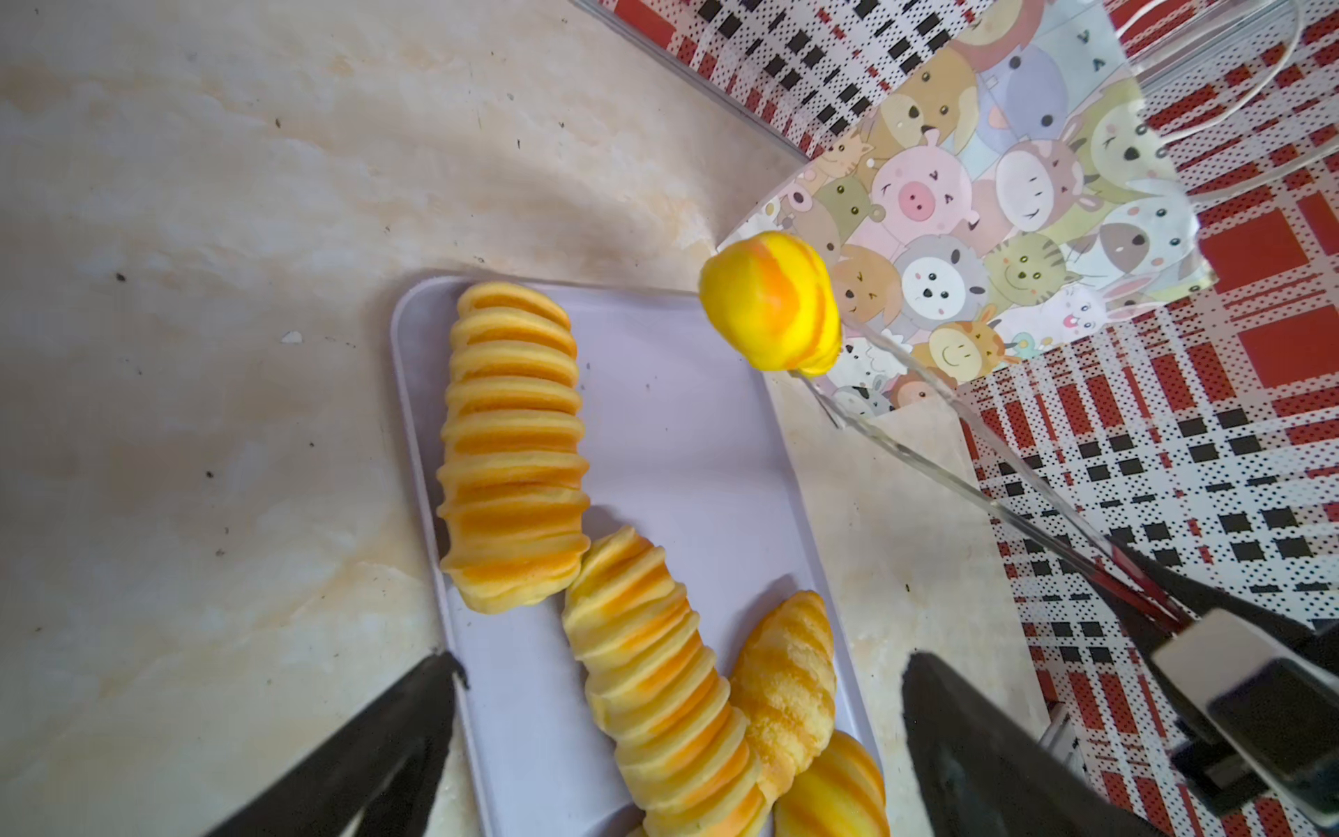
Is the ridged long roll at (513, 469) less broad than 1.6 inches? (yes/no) No.
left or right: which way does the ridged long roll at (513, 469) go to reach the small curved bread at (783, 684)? right
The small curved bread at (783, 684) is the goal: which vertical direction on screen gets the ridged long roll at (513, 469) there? down
